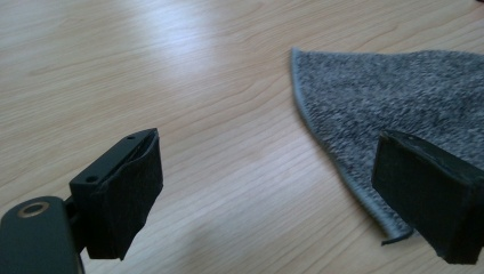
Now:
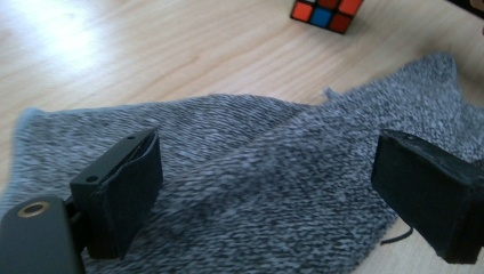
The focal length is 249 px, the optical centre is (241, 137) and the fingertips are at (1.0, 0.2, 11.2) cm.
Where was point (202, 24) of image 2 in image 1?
[395, 3]
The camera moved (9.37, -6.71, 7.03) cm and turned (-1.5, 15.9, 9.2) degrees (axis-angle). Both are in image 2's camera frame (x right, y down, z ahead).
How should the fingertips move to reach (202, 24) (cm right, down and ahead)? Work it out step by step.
Match in image 1: (395, 3)
Lens distortion: small
With the camera's turn undone = (395, 3) rotated by (1.5, -15.9, -9.2) degrees = (293, -6)
Shift in x = 293 - 202 = 91 px
Pixels from centre = 293 - 241 = 52 px
Depth = (focal length * move right - pixels from centre * move ahead) / shift = (249 * 9.37 - 52 * 7.03) / 91 = (2333.13 - 365.56) / 91 = 1967.57 / 91 = 21.6 cm
Right of the camera = (x - centre x) * depth / focal length = (202 - 241) * 21.6 / 249 = -3.4 cm
Down from the camera = (y - centre y) * depth / focal length = (24 - 137) * 21.6 / 249 = -9.8 cm
Offset = (right, down, depth) - fingertips = (-3.4, -9.8, 21.6) - (1.0, 0.2, 11.2) = (-4.4, -10.0, 10.4) cm
If I closed now, would that point be between the fingertips? no
